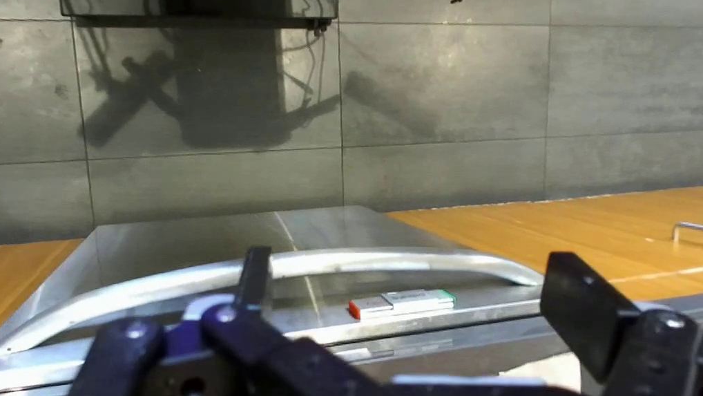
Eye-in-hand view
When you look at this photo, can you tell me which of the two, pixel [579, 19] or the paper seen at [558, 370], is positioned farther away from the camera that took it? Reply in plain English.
Of pixel [579, 19] and the paper seen at [558, 370], the one sitting further away is pixel [579, 19].
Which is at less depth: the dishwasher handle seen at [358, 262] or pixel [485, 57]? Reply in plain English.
Between pixel [485, 57] and the dishwasher handle seen at [358, 262], the nearer to the camera turns out to be the dishwasher handle seen at [358, 262].
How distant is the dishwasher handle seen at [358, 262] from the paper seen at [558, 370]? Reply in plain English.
From the paper seen at [558, 370] to the dishwasher handle seen at [358, 262] it is 0.211 metres.
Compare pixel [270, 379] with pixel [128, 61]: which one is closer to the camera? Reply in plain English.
In this photo, of pixel [270, 379] and pixel [128, 61], the one closer to the camera is pixel [270, 379].
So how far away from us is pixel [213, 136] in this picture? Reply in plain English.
Pixel [213, 136] lies at roughly 1.196 metres from the camera.
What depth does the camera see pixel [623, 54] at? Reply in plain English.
The camera sees pixel [623, 54] at a depth of 1.581 metres.
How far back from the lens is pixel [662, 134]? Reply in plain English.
From the viewpoint of this photo, pixel [662, 134] is 1.669 metres away.
